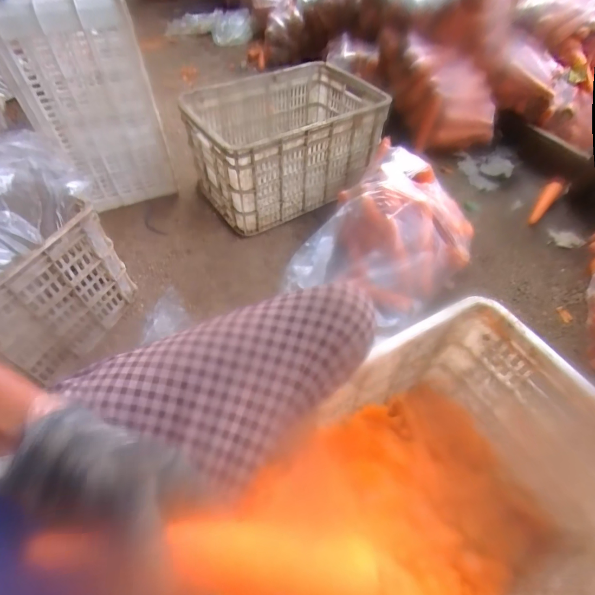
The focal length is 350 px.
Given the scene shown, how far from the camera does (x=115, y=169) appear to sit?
106.6 centimetres

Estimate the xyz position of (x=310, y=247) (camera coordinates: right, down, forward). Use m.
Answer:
(0.032, -0.121, 0.857)

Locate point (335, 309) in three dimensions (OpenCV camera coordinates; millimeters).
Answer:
(38, 12, 351)

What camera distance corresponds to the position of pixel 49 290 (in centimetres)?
68.7

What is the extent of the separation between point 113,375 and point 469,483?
59.2cm

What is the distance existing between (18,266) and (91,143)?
587mm

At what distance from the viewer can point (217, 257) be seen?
3.342 feet

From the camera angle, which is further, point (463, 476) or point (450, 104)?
point (450, 104)

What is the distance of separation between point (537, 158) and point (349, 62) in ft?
2.522

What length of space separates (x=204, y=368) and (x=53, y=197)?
64.7 cm

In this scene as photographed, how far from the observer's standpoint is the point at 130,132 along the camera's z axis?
1.044m

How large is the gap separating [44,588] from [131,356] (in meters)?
0.170

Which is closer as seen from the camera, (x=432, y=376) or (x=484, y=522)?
(x=484, y=522)

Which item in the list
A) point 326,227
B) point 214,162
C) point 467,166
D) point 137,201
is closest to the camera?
point 326,227

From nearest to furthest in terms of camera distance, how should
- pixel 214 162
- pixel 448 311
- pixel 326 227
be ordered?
pixel 448 311 < pixel 326 227 < pixel 214 162

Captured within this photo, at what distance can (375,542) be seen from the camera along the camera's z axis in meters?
0.485

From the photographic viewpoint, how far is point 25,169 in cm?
71.0

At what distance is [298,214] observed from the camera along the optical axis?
1084mm

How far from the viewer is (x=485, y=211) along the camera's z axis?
116.2 centimetres

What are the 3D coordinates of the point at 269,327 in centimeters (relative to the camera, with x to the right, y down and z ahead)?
(-2.7, 2.9, 34.1)

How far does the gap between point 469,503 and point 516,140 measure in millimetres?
1252

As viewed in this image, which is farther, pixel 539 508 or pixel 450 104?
pixel 450 104

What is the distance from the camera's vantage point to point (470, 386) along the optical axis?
644mm
